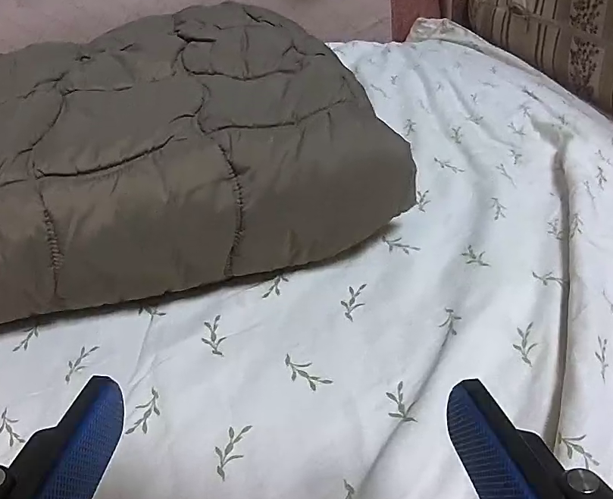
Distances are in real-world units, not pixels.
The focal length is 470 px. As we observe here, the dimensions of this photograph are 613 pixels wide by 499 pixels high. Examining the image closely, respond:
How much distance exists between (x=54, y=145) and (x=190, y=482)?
0.189 metres

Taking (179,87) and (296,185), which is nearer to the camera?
(296,185)

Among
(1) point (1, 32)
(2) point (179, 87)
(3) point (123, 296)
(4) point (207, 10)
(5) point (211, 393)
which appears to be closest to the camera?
(5) point (211, 393)

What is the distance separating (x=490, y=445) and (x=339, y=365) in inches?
5.44

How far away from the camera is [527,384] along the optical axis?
0.197 meters

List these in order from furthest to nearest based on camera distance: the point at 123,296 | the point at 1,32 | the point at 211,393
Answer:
the point at 1,32
the point at 123,296
the point at 211,393

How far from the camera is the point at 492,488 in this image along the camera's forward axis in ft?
0.276

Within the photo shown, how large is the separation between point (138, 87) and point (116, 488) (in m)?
0.235

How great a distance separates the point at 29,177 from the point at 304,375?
17.6cm

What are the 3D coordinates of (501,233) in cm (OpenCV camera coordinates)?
(12.7, -1.0, 28.3)

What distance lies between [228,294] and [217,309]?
0.044 feet

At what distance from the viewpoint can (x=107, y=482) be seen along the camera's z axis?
17.3 cm

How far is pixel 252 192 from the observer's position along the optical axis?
23.1cm

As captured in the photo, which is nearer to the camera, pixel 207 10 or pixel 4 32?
pixel 207 10

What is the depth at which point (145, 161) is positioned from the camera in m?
0.223

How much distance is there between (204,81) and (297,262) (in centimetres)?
13.1

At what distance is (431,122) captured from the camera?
0.414 meters

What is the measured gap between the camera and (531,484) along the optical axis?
71 mm

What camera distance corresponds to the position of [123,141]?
0.752 ft

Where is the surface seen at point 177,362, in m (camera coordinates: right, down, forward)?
(-0.066, 0.058, 0.228)

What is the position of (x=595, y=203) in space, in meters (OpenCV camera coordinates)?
(0.218, -0.035, 0.300)

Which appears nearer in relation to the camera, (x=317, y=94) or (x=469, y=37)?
(x=317, y=94)

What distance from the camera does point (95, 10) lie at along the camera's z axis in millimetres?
552
